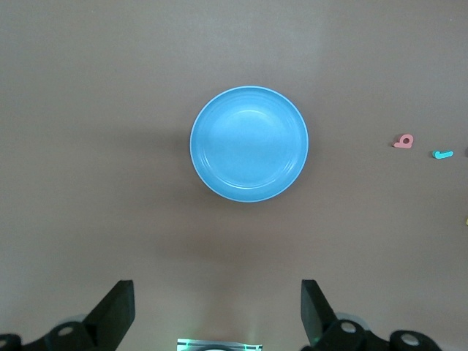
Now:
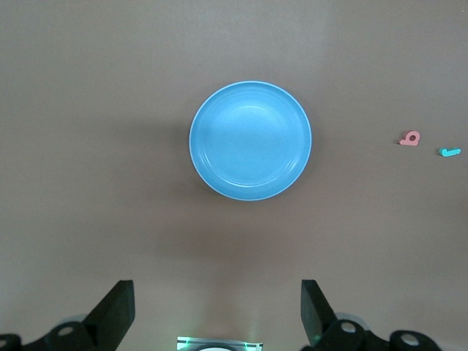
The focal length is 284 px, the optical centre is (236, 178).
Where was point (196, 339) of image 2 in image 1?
[196, 341]
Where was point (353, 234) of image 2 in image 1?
[350, 235]
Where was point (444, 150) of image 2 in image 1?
[437, 152]
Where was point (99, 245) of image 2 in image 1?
[101, 246]
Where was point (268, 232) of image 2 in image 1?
[266, 234]
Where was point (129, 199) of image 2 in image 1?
[130, 201]
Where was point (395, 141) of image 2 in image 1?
[389, 144]
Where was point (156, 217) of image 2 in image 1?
[157, 219]
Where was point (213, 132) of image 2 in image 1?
[213, 135]
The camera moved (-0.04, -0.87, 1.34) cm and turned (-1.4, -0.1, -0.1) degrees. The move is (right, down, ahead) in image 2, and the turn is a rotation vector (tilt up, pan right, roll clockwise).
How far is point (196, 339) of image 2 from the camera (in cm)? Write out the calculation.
Match in image 1: (196, 341)
Lens distortion: small
With the camera's turn undone = (196, 341) rotated by (1.4, 0.1, 0.1) degrees = (197, 332)
Disparity in y = 332 - 339 = -7 px, too small to triangulate
Estimated depth: about 63.0 cm
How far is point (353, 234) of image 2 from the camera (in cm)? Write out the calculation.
Match in image 1: (350, 235)
Lens distortion: small
With the camera's turn undone = (350, 235) rotated by (1.4, 0.1, 0.1) degrees = (350, 228)
Disparity in y = 228 - 234 = -6 px, too small to triangulate
Estimated depth: about 54.8 cm
